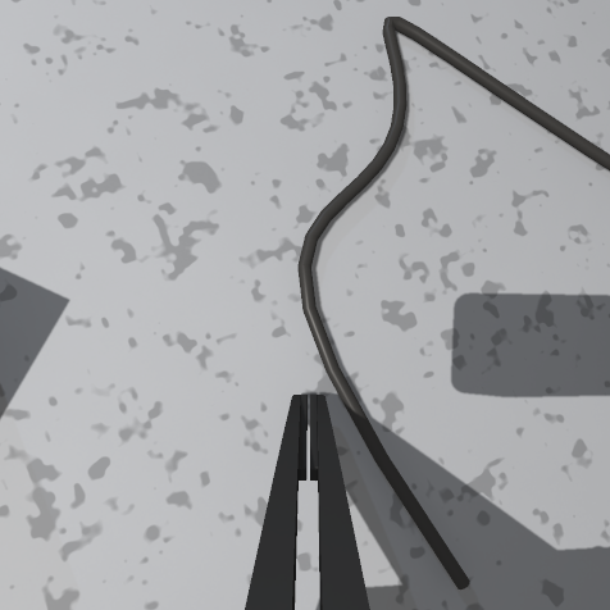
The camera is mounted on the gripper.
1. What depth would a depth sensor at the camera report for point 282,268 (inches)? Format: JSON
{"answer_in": 5.7}
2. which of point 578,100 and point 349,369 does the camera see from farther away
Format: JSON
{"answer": "point 578,100"}
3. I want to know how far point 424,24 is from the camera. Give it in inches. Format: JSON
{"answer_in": 6.7}
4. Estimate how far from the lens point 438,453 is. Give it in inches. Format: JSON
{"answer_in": 5.5}
